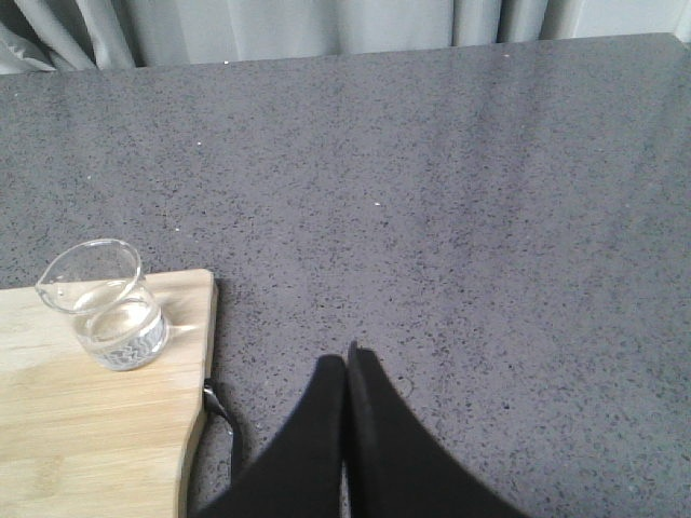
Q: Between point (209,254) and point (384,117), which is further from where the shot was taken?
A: Point (384,117) is more distant.
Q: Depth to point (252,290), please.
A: That's 35.7 cm.
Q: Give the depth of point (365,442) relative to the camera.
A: About 8.1 cm from the camera.
